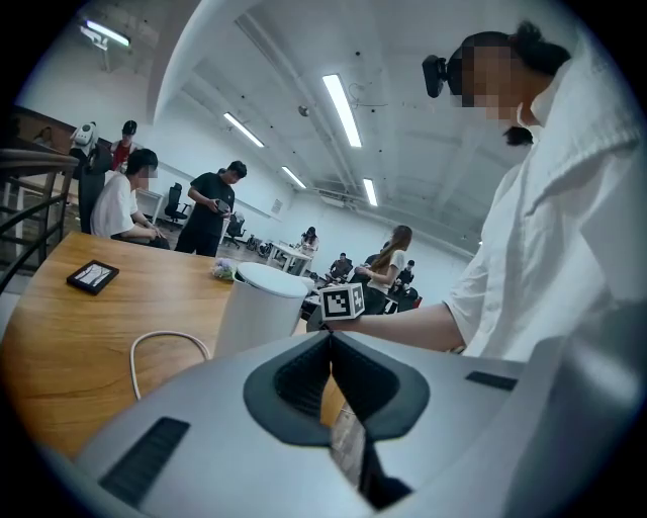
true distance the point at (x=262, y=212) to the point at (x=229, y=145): 2.69 meters
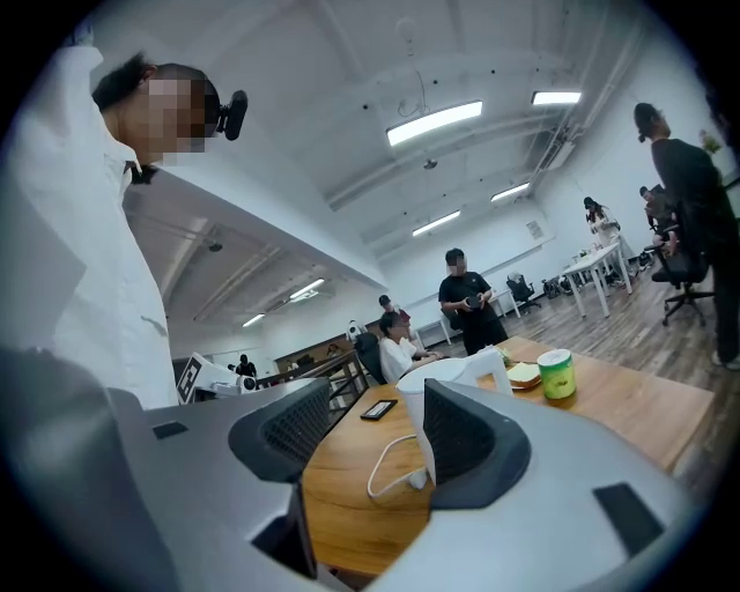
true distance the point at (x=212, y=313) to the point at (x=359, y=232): 5.39 meters
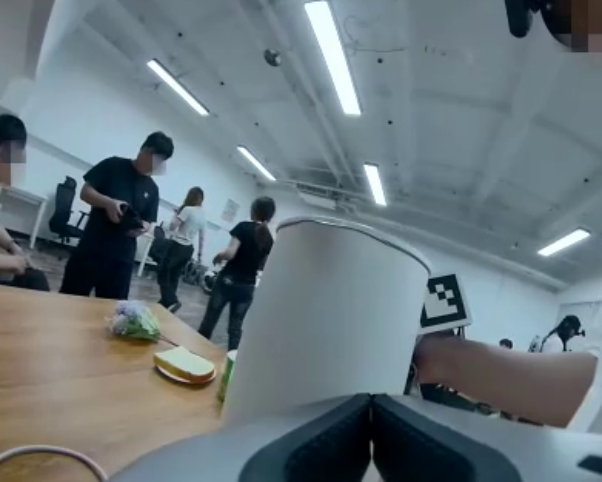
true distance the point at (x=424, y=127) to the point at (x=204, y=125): 4.29 meters
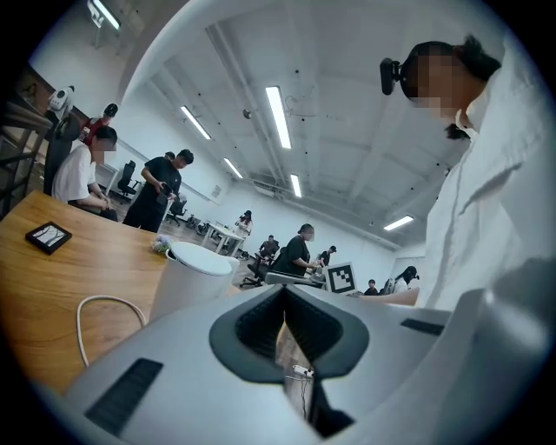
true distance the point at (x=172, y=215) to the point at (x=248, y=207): 3.09 meters
